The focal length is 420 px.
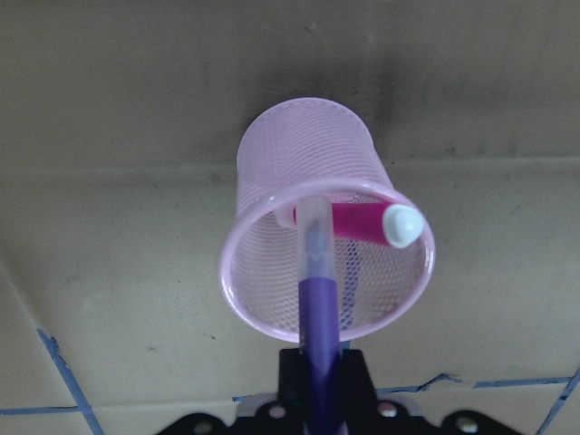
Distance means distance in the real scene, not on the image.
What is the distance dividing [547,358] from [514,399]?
0.226 ft

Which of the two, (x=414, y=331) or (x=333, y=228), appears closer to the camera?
(x=333, y=228)

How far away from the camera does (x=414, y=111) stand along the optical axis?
0.782 feet

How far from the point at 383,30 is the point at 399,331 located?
24.2 cm

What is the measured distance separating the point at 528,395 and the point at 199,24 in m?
0.459

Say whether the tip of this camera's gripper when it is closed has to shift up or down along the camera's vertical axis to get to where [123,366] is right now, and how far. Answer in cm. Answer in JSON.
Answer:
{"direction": "down", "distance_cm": 6.9}

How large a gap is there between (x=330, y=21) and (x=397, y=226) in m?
0.114

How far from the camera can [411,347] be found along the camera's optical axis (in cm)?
36.9

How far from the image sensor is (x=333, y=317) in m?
0.155

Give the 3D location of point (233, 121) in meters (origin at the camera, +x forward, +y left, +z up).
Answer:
(0.234, 0.034, 0.053)

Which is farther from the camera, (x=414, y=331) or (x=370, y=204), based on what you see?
(x=414, y=331)

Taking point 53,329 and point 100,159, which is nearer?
point 100,159

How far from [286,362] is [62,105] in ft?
0.595

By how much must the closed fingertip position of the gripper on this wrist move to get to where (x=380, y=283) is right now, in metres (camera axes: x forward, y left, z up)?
(0.045, -0.031, 0.026)

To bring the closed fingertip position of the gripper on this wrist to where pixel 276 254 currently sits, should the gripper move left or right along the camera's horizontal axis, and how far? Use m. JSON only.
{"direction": "left", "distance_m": 0.021}

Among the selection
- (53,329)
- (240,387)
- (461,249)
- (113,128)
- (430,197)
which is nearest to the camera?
(113,128)

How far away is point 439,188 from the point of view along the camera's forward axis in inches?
10.66

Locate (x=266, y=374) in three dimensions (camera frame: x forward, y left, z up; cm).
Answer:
(37.7, 2.4, -14.2)

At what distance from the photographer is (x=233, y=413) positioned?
1.352ft

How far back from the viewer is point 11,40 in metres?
0.202

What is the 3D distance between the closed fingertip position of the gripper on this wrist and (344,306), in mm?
54

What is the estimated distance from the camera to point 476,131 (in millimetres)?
248

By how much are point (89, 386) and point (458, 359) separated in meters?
0.333

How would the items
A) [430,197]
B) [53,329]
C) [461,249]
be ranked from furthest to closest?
[53,329] > [461,249] > [430,197]

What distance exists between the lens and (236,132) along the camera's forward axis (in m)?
0.238

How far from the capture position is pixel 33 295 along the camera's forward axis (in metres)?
0.302

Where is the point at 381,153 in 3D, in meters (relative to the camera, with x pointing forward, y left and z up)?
(0.252, -0.053, 0.038)
